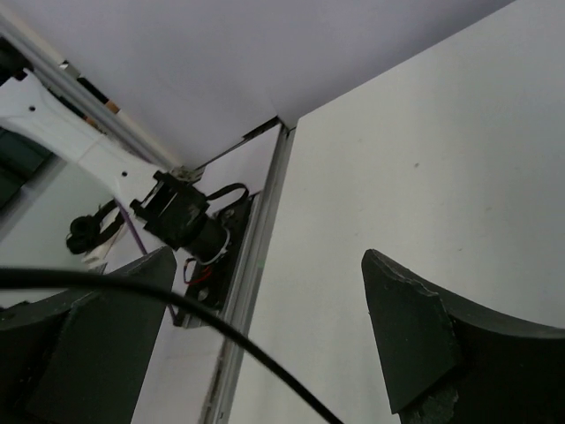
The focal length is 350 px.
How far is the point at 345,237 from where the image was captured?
0.393 metres

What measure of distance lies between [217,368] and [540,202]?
1.181 ft

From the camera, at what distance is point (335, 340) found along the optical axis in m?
0.319

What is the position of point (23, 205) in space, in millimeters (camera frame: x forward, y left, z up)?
(1939, 1472, 67)

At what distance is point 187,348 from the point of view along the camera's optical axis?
1.469 ft

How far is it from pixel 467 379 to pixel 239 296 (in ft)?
1.323

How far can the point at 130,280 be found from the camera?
10.4 centimetres

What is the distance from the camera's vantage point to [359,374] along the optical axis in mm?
286

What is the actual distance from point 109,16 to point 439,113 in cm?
57.7

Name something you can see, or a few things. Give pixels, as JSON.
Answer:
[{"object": "cable", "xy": [241, 342]}]

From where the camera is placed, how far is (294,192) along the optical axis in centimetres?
51.7

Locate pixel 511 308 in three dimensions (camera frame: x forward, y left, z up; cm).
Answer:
(24.5, -16.4, -6.5)

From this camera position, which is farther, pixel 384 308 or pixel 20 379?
pixel 384 308

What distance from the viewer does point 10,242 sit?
1857mm

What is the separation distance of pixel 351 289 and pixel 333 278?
0.093 ft

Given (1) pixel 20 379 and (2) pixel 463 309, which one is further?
(2) pixel 463 309

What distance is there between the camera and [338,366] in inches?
11.88

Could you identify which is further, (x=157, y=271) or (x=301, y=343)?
(x=301, y=343)
